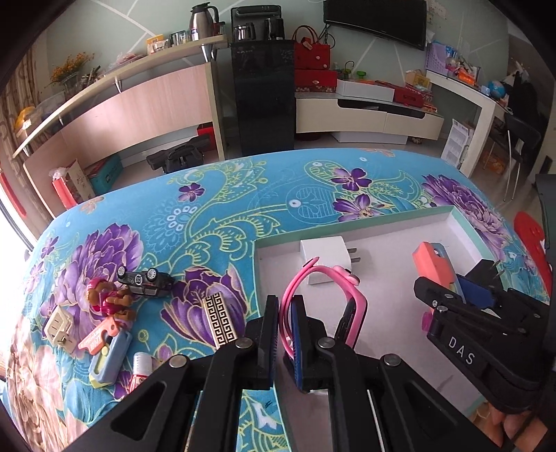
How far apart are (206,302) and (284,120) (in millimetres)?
1167

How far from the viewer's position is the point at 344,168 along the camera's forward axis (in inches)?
12.75

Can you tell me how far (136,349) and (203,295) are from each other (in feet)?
0.316

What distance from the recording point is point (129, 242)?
0.243 metres

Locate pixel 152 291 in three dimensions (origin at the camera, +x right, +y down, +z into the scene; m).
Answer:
(-0.129, 0.046, 0.181)

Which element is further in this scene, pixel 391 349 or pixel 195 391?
pixel 391 349

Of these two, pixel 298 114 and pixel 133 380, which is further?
pixel 298 114

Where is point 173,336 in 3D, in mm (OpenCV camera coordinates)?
(-104, 87, 173)

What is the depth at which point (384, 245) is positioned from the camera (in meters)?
0.230

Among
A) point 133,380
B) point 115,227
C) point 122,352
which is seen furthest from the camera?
point 115,227

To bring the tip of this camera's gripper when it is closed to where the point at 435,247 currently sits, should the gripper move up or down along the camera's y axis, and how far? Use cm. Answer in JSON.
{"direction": "up", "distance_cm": 3.3}

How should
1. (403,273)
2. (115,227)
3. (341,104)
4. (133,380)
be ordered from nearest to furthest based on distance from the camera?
(133,380) < (403,273) < (115,227) < (341,104)

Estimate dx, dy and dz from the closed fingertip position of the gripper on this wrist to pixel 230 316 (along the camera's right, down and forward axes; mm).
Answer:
(-49, 32, 60)

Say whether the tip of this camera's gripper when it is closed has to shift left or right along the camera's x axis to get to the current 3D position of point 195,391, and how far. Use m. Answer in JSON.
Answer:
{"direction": "left", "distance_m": 0.033}

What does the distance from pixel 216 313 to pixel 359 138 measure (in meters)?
1.510

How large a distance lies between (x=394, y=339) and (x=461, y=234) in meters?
0.199

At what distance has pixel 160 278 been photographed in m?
0.182

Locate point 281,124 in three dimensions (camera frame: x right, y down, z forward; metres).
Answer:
(-0.004, -0.690, 1.084)

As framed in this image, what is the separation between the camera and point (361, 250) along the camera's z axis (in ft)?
0.746

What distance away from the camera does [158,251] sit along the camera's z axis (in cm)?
23.3

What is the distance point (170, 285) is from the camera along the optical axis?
19.6 centimetres

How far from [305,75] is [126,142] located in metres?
1.234

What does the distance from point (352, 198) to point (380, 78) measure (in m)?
1.715

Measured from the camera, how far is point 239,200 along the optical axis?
0.922 ft

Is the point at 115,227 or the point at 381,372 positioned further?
the point at 115,227

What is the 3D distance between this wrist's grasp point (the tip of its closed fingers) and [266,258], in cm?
9.7

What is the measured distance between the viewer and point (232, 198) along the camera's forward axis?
0.283m
